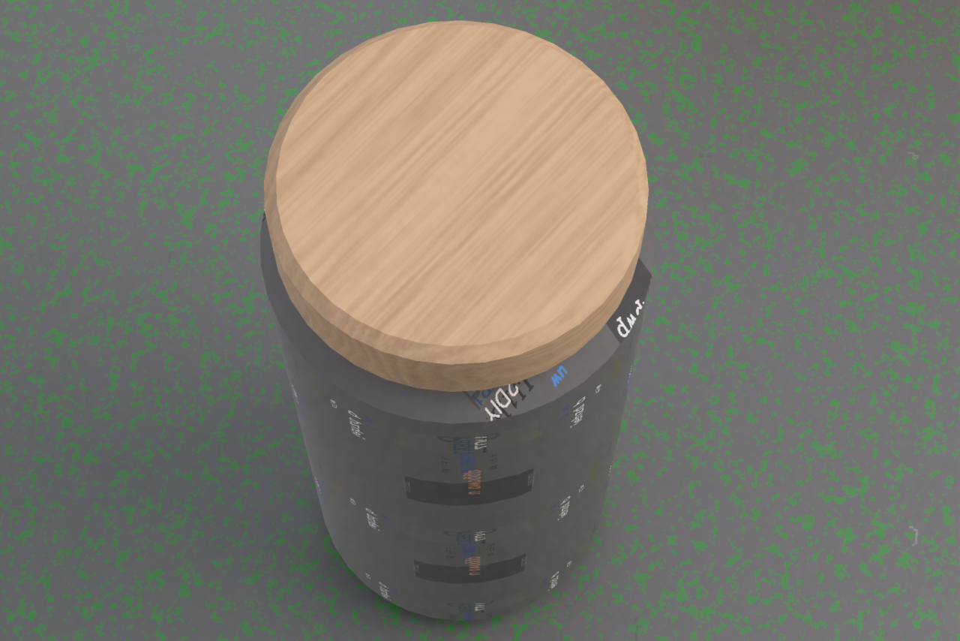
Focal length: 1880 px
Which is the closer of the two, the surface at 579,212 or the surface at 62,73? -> surface at 579,212
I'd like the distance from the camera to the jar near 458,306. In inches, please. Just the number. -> 10.6
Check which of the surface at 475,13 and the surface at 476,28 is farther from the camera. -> surface at 475,13
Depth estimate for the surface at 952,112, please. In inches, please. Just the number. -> 17.8
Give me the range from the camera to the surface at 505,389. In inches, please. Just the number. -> 11.1
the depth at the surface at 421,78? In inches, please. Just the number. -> 11.2
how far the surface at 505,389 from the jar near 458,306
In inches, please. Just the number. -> 0.8
